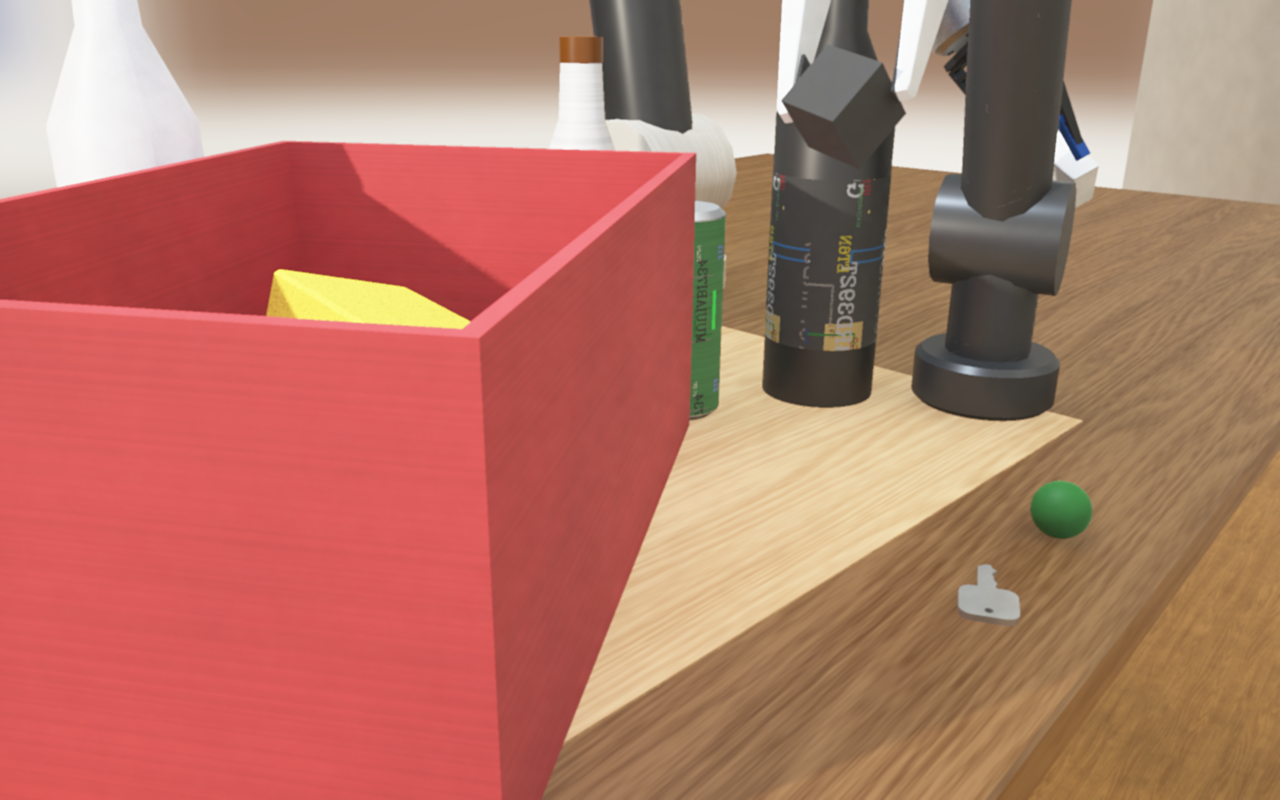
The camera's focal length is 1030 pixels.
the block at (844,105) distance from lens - 31.2 cm
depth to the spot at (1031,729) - 37.6 cm
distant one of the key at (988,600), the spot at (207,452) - The key at (988,600)
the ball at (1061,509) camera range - 50.0 cm
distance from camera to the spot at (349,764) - 29.8 cm
